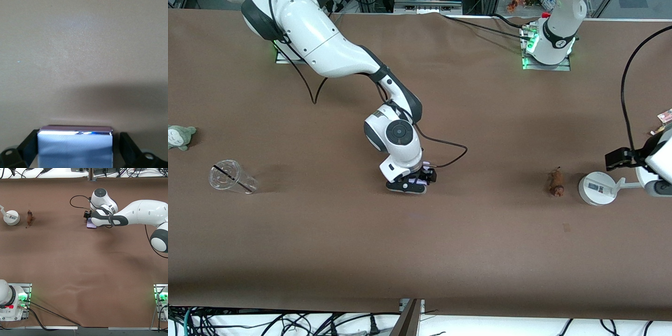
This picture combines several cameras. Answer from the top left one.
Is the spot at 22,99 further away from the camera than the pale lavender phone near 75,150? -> yes
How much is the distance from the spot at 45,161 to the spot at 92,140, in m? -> approx. 0.05 metres
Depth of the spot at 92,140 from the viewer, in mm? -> approx. 127 millimetres
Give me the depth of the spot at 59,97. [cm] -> approx. 15 centimetres
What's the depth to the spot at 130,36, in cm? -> approx. 13 centimetres
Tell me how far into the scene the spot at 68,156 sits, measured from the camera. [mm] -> approx. 131 millimetres
